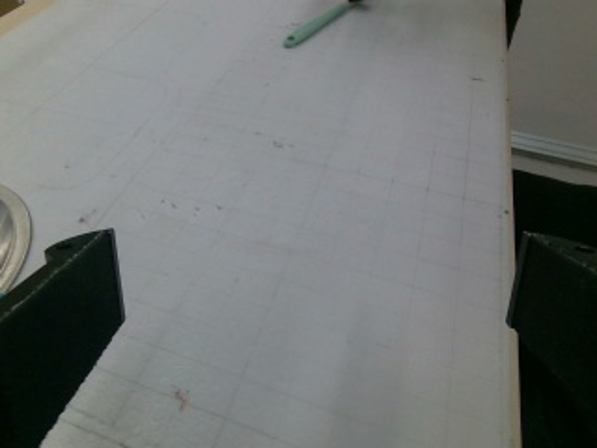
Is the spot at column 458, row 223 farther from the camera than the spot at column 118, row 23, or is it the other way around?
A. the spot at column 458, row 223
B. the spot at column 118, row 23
B. the spot at column 118, row 23
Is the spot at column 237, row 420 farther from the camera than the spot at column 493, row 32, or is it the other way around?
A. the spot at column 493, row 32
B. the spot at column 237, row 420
A. the spot at column 493, row 32
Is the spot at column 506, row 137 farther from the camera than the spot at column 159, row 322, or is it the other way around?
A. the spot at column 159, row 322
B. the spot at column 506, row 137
B. the spot at column 506, row 137
